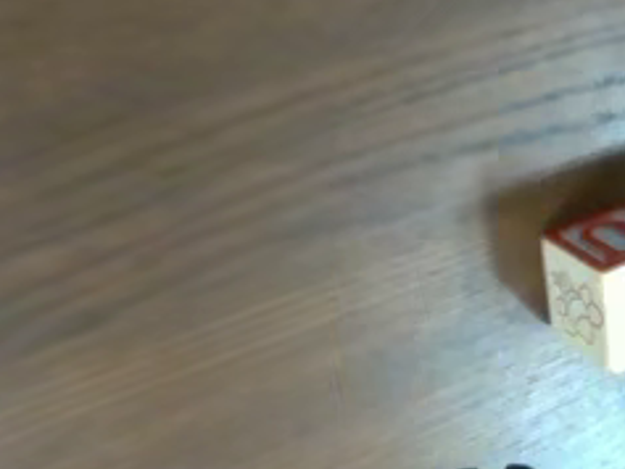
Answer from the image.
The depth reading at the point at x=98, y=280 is 194 mm.
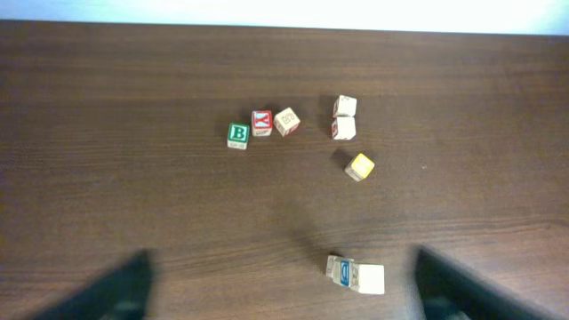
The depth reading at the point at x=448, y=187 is 515 mm.
